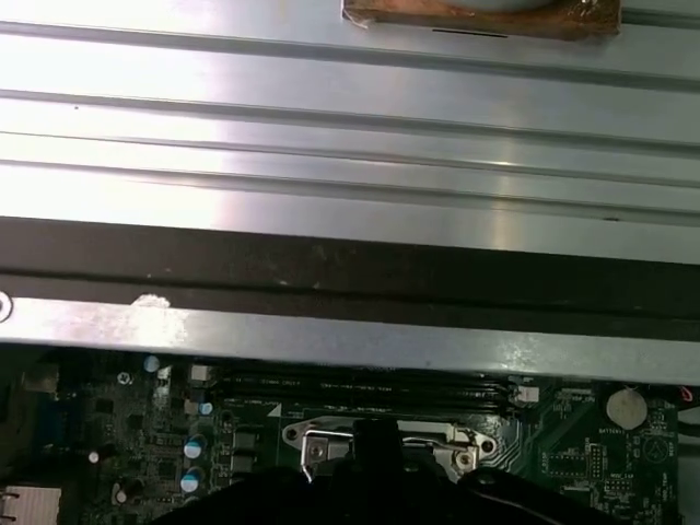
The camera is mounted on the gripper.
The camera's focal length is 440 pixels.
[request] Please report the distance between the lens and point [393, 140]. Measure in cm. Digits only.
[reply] 24.5
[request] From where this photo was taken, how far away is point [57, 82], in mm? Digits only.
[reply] 240
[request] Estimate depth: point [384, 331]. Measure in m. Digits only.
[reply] 0.064
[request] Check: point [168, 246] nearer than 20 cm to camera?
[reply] Yep
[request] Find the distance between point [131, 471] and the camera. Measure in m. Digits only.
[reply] 0.203
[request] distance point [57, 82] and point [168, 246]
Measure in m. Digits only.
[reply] 0.245
